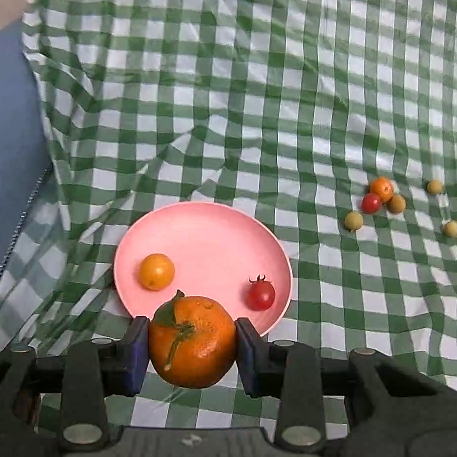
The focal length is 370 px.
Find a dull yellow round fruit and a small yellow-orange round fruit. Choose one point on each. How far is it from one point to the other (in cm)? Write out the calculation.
Dull yellow round fruit: at (397, 203), depth ~ 51.8 cm
Small yellow-orange round fruit: at (156, 271), depth ~ 38.7 cm
Offset in the image plane ~ 36.8 cm
Depth offset = 51.8 - 38.7 = 13.1 cm
Distance = sqrt(offset in the image plane**2 + depth offset**2) = sqrt(36.8**2 + 13.1**2) = 39.1 cm
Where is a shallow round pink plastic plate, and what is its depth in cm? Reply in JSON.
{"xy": [204, 247], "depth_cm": 44.8}
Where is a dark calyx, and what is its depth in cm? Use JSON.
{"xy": [260, 281], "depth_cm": 40.3}
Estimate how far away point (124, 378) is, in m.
0.095
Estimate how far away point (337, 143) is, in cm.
60.2
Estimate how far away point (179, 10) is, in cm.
55.6
